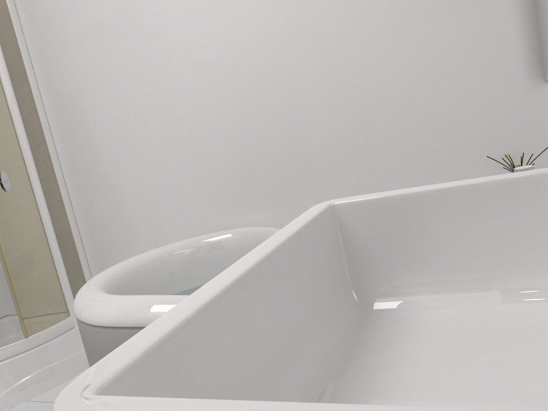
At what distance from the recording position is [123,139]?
8.55 ft

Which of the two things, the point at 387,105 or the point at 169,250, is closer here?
the point at 387,105

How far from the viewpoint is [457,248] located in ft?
2.57

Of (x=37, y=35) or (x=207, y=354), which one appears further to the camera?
(x=37, y=35)

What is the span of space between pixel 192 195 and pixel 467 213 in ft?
6.25

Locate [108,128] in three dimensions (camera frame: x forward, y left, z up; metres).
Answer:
(2.63, 0.92, 0.43)

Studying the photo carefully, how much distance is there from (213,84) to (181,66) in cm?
20

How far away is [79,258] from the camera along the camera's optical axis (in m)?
2.84

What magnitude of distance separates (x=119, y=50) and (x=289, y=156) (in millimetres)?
1080

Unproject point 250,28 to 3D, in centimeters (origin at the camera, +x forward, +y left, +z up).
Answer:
(220, 11, 82)

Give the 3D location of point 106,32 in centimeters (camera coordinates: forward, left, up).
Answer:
(250, 88, 91)

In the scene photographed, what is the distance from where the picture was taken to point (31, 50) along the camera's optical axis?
2.71 m

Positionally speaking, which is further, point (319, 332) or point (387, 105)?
point (387, 105)

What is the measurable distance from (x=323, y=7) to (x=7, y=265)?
2.00 m

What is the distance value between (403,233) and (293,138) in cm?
148

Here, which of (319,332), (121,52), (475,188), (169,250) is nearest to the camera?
(319,332)

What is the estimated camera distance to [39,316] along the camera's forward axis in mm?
2543

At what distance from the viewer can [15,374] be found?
243cm

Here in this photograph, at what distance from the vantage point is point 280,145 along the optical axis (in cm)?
227

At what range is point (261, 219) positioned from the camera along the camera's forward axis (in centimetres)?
239

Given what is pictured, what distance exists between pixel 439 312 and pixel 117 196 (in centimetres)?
227

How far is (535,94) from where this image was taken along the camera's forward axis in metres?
1.83

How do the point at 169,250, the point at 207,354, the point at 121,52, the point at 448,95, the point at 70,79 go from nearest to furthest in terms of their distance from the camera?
the point at 207,354, the point at 448,95, the point at 169,250, the point at 121,52, the point at 70,79
